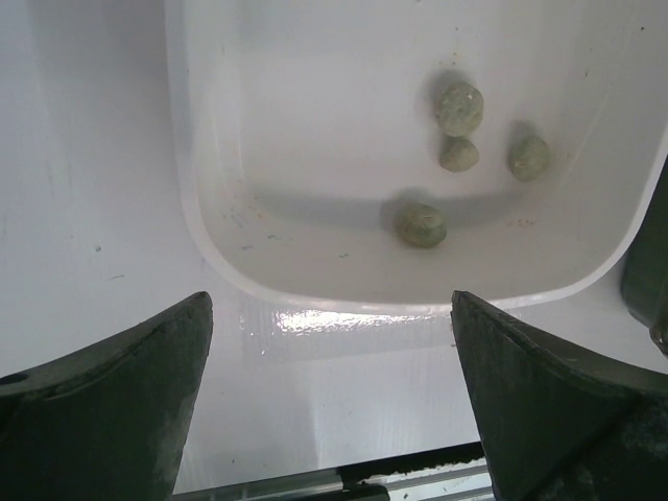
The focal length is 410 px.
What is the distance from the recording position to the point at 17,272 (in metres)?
0.255

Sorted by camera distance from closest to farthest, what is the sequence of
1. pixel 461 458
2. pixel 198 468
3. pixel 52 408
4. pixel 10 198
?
1. pixel 52 408
2. pixel 10 198
3. pixel 198 468
4. pixel 461 458

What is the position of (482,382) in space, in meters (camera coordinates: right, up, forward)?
(0.043, -0.038, 0.118)

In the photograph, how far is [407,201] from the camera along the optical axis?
0.297 m

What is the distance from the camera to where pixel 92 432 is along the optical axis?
76mm

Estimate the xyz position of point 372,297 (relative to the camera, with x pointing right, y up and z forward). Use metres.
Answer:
(0.020, -0.027, 0.232)

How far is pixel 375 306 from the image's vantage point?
22.7cm

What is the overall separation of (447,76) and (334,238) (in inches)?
5.31

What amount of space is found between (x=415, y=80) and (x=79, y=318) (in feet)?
0.912

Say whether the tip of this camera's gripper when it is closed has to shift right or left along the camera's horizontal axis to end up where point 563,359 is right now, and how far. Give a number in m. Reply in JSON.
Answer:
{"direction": "right", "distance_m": 0.049}

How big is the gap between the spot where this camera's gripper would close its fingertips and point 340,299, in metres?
0.074

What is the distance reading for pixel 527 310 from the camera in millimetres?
354

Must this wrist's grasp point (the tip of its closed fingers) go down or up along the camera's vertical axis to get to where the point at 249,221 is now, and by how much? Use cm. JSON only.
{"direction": "up", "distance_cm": 3.8}

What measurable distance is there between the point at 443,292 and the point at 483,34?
176 millimetres

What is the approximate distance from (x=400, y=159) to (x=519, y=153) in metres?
0.088

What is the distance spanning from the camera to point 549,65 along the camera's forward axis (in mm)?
287

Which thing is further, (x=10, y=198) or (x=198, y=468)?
(x=198, y=468)

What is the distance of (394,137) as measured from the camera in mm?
280

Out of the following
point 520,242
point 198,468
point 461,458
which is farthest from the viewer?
point 461,458

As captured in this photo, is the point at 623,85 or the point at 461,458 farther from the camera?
the point at 461,458

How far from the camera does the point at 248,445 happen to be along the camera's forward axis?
1.091 feet

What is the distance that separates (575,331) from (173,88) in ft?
1.250

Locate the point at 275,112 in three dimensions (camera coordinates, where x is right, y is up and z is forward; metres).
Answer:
(-0.040, 0.089, 0.259)

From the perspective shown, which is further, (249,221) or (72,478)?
(249,221)

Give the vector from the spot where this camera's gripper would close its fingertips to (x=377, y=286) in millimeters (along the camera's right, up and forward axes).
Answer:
(27, -3, 100)

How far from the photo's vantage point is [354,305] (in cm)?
22.4

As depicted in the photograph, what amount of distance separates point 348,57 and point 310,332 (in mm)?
196
